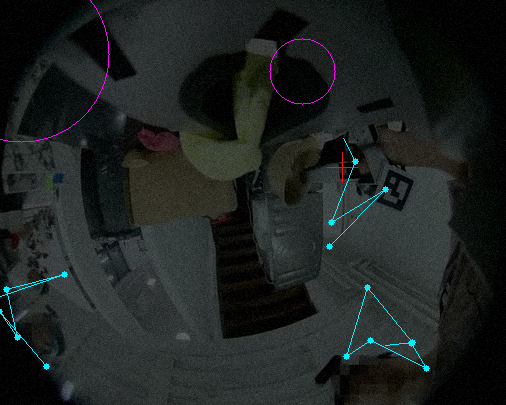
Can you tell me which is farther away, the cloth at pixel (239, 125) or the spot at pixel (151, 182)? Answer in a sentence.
The spot at pixel (151, 182) is further away.
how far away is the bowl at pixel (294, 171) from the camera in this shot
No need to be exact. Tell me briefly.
Around 23 cm.
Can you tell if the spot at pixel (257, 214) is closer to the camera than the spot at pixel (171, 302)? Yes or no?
yes
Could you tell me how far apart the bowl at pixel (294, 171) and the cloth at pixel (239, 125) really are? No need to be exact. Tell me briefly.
Around 17 cm, point to point.
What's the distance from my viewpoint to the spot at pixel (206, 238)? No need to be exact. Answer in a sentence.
That's 186 cm.
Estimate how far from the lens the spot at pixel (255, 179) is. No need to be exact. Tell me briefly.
About 83 cm from the camera.
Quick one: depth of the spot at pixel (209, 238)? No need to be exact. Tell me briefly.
Somewhere near 206 cm.
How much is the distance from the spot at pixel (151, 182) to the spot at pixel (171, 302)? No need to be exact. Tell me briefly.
Best guess: 299 cm.
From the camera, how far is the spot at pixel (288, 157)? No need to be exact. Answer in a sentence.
It's about 15 cm away.
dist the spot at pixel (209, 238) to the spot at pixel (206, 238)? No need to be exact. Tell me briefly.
Around 20 cm.
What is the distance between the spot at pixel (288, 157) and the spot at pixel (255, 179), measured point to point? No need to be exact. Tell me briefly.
Around 69 cm, point to point.
